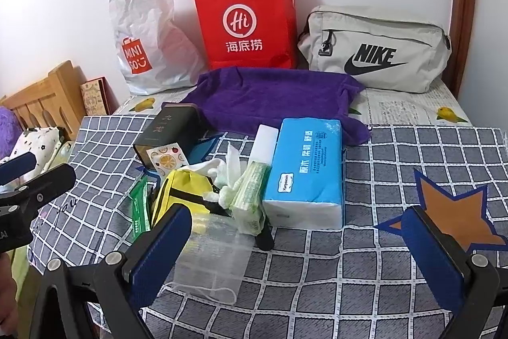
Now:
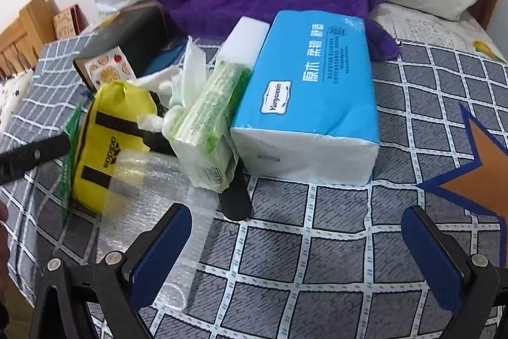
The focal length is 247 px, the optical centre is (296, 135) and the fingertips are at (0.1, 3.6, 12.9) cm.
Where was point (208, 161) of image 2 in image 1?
[251, 218]
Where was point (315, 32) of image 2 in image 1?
[307, 138]
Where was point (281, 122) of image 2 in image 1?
[289, 196]
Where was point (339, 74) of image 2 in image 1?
[320, 167]
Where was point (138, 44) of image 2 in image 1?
[185, 137]
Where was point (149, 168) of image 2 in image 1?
[210, 223]
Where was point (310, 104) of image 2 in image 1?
[303, 186]
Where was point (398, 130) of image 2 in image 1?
[364, 194]
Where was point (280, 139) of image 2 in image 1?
[288, 205]
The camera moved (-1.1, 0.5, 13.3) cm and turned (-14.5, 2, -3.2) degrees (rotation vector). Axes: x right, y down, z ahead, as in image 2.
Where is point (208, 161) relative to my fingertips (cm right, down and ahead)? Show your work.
In image 1: (251, 218)
Lens distortion: small
Without the rotation = (251, 218) rotated by (14.5, -2, 3.2) degrees = (242, 150)
Disparity in x = 242 - 208 = 34 px
Pixels from centre = 242 - 296 = -54 px
Depth = (focal length · move right - pixels from centre · move ahead) / disparity = (247 · (-1.1) - (-54) · 13.3) / 34 = (-271.7 - (-718.2)) / 34 = 446.5 / 34 = 13.1 cm
Right of the camera ≈ -4.9 cm
Down from the camera ≈ 1.5 cm
From the fingertips = (right, down, depth) - fingertips = (-4.9, 1.5, 13.1) - (0.1, 3.6, 12.9) = (-5.0, -2.1, 0.2) cm
Would the fingertips close on that exact spot? no
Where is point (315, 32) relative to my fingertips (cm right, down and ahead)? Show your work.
In image 1: (307, 138)
Lens distortion: too large to triangulate
Depth by eye ≈ 19.3 cm
Right of the camera ≈ 1.6 cm
Down from the camera ≈ -8.5 cm
From the fingertips = (right, down, depth) - fingertips = (1.6, -8.5, 19.3) - (0.1, 3.6, 12.9) = (1.5, -12.1, 6.4) cm
Would the fingertips close on that exact spot? no
